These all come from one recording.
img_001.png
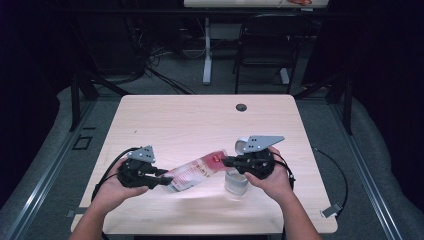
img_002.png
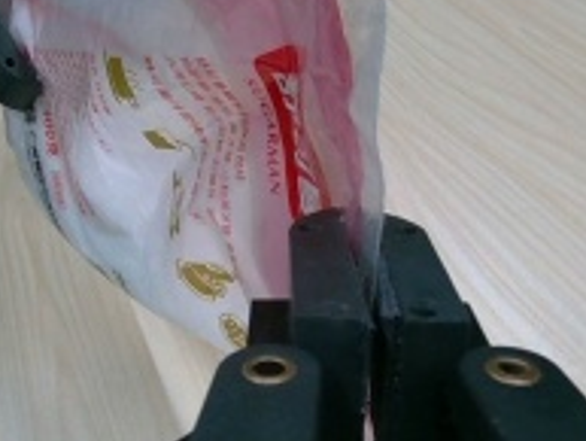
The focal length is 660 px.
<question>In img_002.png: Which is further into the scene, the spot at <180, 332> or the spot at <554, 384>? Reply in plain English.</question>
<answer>Of the spot at <180, 332> and the spot at <554, 384>, the more remote from the camera is the spot at <180, 332>.</answer>
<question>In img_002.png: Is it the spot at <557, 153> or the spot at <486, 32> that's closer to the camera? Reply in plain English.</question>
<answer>Between the spot at <557, 153> and the spot at <486, 32>, the one closer to the camera is the spot at <557, 153>.</answer>
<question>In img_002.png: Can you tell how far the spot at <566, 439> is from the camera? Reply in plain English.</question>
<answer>The spot at <566, 439> appears at a camera distance of 2.4 inches.</answer>
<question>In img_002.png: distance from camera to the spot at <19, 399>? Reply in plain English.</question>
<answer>The spot at <19, 399> appears at a camera distance of 11.6 inches.</answer>
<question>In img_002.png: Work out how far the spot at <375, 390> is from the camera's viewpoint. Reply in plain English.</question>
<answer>The distance from the camera to the spot at <375, 390> is 3.4 inches.</answer>
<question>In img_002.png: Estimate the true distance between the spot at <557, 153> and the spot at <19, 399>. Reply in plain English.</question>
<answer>A string stretched from the spot at <557, 153> to the spot at <19, 399> would measure 12.1 inches.</answer>
